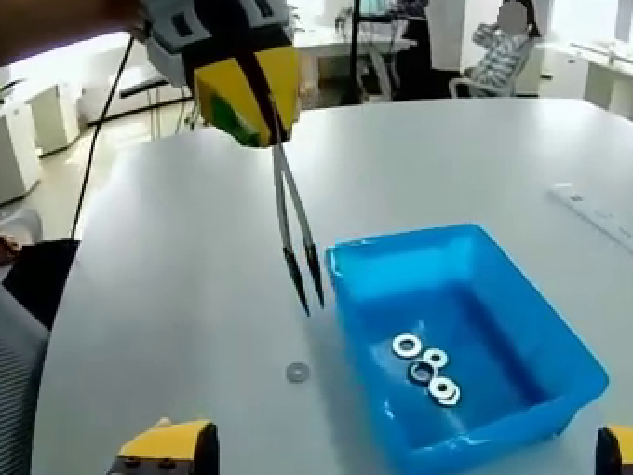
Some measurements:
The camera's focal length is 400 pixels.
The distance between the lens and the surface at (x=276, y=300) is 31 cm.
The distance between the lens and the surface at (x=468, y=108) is 75 cm.
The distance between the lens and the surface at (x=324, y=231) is 39 cm.
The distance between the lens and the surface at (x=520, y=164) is 51 cm.
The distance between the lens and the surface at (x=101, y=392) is 24 cm.
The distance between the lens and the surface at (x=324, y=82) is 282 cm.
